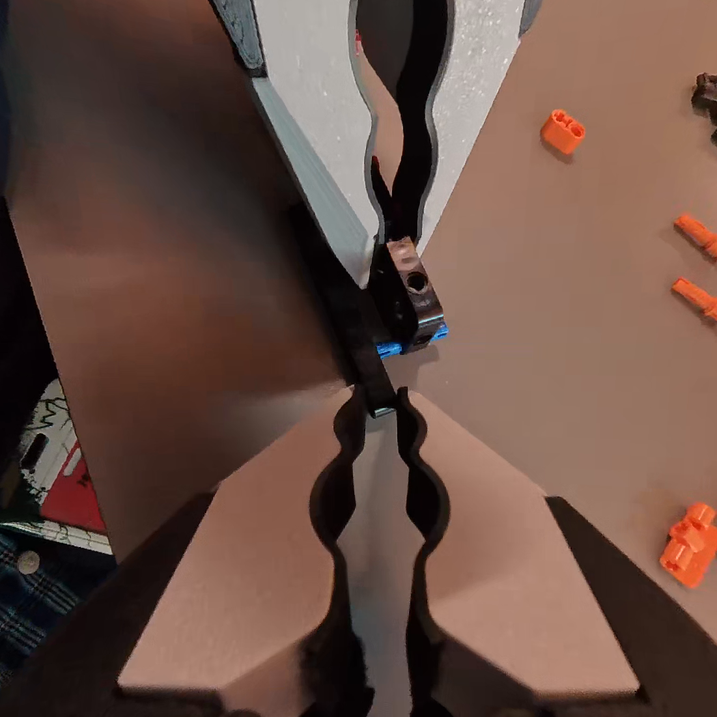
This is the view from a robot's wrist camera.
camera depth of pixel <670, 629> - 6 centimeters
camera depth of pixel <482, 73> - 13 centimeters
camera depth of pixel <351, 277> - 16 centimeters
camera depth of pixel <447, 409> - 16 centimeters
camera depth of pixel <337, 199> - 14 centimeters
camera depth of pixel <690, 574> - 15 centimeters
